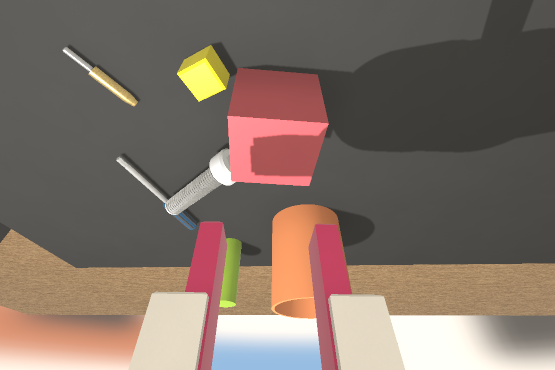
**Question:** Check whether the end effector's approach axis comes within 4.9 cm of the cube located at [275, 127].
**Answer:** yes

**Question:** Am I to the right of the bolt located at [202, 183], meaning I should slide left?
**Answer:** yes

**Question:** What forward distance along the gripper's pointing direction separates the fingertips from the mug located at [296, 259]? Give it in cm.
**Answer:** Estimated 4.7 cm.

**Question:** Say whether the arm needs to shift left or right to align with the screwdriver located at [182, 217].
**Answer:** The answer is left.

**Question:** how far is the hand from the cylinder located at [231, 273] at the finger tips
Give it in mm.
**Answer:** That's about 234 mm.

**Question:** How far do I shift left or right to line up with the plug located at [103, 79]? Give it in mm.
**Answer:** Best guess: 117 mm to the left.

